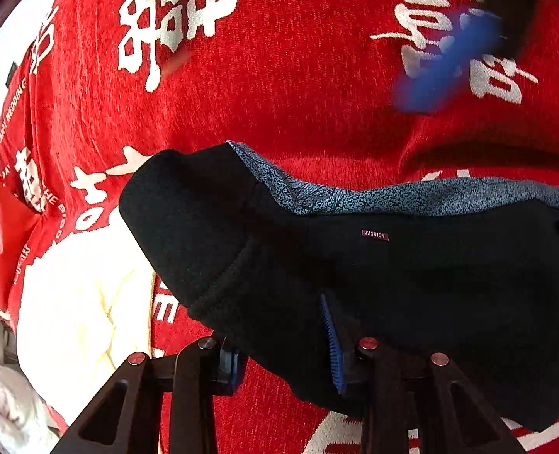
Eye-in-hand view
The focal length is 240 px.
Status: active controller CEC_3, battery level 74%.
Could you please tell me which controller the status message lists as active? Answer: CEC_3
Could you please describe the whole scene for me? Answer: A dark garment with a patterned band along its edge lies on a red fabric printed with pale characters, and part of it is bunched up near two black gripper jaws. A cream-white cloth lies to the left, and a blurry blue object shows near the top right.
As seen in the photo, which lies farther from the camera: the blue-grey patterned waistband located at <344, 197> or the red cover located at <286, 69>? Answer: The red cover
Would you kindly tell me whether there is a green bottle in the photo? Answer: No, there is no green bottle in view.
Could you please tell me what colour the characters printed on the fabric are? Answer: White or cream
